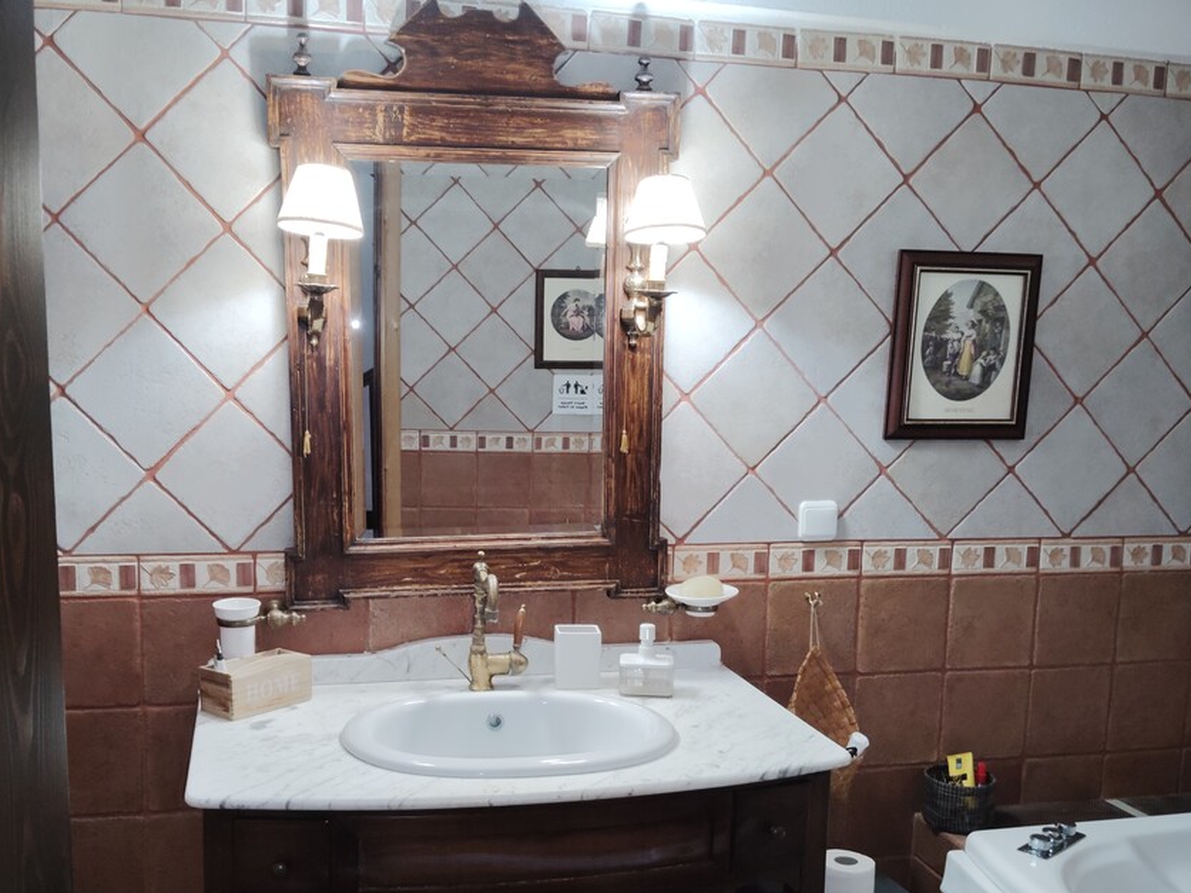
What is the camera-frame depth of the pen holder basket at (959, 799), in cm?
249.2
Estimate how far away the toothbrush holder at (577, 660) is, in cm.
220.8
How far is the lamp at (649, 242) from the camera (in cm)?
209.8
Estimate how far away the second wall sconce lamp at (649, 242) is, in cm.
209.8
